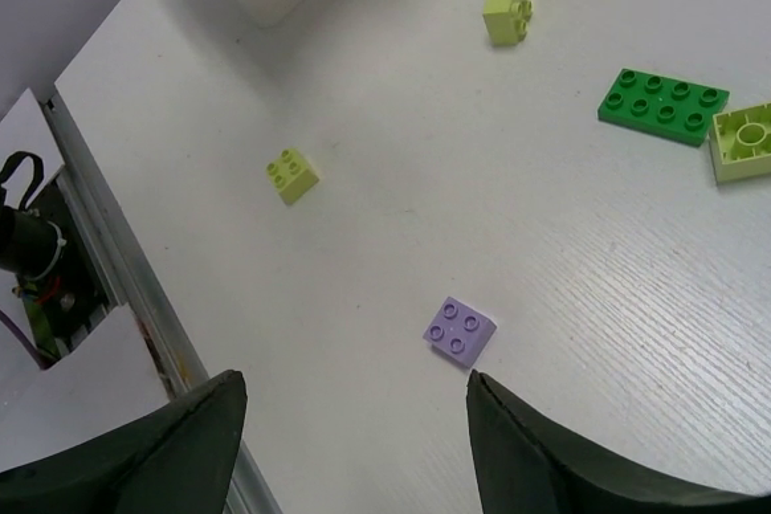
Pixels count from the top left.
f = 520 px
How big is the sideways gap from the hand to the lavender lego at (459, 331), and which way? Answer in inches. 2.2 inches right.
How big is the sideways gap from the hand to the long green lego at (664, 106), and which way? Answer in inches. 6.9 inches right.
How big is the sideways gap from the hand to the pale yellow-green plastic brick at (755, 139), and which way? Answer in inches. 8.3 inches right.
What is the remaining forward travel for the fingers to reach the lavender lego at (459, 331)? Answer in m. Roughly 0.117 meters.
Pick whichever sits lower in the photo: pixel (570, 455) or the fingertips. Pixel (570, 455).
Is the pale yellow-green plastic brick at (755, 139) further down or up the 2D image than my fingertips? Up.
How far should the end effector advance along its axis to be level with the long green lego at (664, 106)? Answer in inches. Roughly 8.4 inches.
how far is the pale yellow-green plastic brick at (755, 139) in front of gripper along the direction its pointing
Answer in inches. Roughly 6.9 inches.
